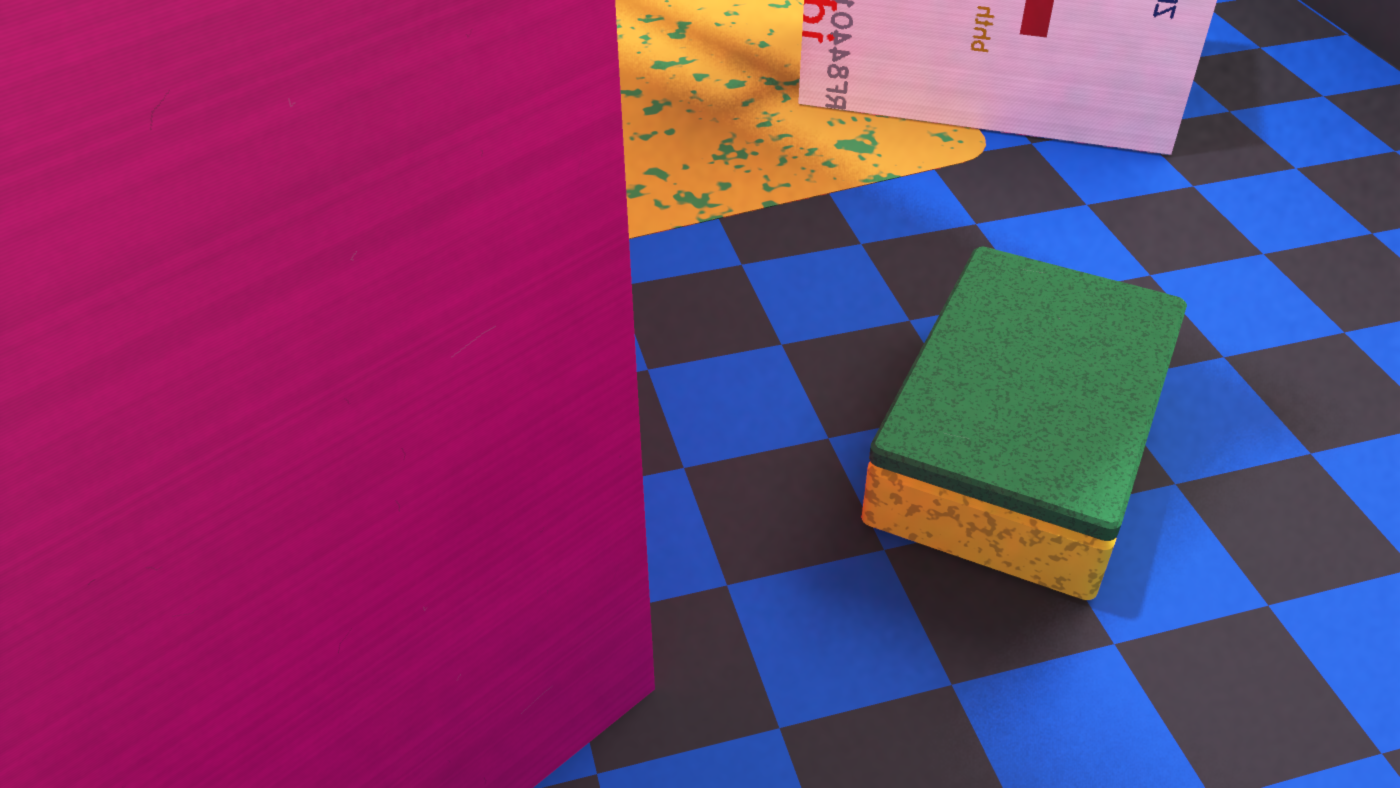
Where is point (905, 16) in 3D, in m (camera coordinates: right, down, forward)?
(0.069, -0.127, 0.409)

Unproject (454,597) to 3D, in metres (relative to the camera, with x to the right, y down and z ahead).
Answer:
(-0.039, 0.033, 0.195)

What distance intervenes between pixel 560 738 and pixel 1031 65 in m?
0.280

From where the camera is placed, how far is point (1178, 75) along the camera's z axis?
15.59 inches

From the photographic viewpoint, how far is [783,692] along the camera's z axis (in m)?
0.261

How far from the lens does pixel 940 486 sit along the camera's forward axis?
0.899ft

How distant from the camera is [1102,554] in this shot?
265 mm

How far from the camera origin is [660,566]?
0.287 meters

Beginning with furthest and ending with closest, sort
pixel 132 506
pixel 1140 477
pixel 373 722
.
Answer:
1. pixel 1140 477
2. pixel 373 722
3. pixel 132 506

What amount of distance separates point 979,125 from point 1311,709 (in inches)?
9.31

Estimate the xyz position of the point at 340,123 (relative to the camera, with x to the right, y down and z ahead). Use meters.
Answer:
(-0.040, -0.030, 0.136)

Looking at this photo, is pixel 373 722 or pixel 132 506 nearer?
pixel 132 506

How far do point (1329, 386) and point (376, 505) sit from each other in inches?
10.64

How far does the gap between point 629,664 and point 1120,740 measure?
10.3 centimetres

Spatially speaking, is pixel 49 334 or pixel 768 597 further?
pixel 768 597

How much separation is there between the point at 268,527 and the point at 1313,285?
0.319 metres

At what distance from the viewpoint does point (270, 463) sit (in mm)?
153

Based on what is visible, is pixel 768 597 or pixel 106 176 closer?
pixel 106 176

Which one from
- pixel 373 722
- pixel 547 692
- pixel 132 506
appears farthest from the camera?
pixel 547 692

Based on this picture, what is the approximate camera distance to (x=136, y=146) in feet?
0.396

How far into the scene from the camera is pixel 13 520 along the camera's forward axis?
132 mm

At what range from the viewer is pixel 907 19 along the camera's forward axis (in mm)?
409

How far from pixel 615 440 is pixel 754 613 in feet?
0.288
